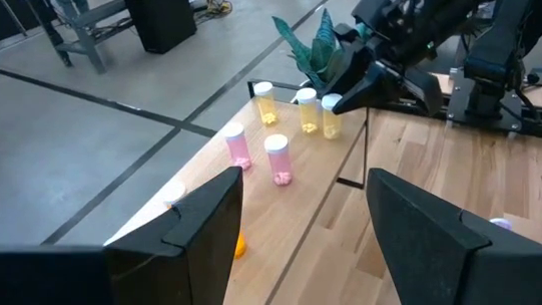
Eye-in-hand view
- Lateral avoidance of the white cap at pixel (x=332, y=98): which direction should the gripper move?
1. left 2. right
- 1
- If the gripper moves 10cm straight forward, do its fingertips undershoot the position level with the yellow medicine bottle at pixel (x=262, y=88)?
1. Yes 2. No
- 1
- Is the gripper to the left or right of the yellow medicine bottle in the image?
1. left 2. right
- 2
